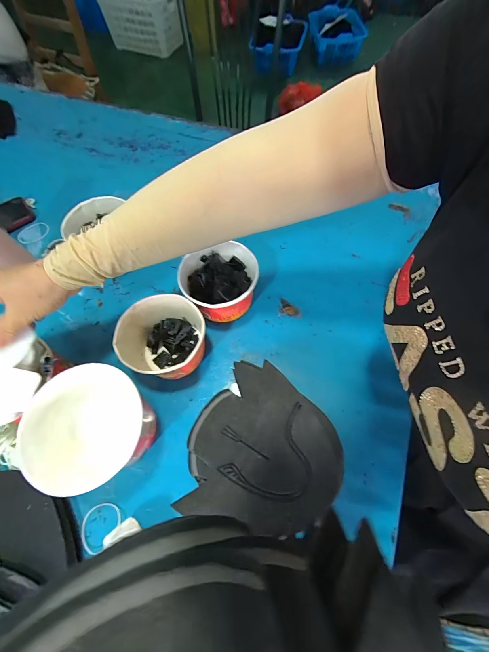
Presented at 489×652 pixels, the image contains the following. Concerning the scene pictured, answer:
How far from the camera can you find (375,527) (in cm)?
33.5

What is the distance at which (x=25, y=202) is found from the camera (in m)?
0.566

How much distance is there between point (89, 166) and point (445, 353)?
78.5cm

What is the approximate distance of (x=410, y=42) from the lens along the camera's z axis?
0.568 ft

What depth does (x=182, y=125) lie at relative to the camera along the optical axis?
67.7 centimetres

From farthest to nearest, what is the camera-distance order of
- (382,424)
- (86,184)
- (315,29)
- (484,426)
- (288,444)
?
(315,29) → (86,184) → (382,424) → (288,444) → (484,426)

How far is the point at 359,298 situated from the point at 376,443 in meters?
0.237

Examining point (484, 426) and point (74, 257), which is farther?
point (74, 257)

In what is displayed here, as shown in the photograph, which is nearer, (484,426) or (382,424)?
(484,426)

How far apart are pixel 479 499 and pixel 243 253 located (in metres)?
0.377

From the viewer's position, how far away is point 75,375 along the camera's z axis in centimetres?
32.1

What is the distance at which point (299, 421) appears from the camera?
1.150 feet

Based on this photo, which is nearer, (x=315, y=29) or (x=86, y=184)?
(x=86, y=184)

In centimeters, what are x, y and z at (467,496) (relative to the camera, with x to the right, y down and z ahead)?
(15.8, 12.0, 18.9)

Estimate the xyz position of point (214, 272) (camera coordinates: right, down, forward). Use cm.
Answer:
(-4.9, -8.8, 43.7)

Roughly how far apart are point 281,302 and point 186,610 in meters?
0.408

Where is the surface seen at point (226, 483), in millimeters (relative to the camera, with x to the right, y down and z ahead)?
(-22, 190, 323)

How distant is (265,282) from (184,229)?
0.773 feet

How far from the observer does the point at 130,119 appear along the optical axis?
684 millimetres

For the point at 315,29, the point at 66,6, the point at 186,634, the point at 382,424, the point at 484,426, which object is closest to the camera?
the point at 186,634

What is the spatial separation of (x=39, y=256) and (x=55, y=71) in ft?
3.967

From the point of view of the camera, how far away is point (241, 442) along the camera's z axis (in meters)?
0.343

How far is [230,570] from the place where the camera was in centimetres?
10.7
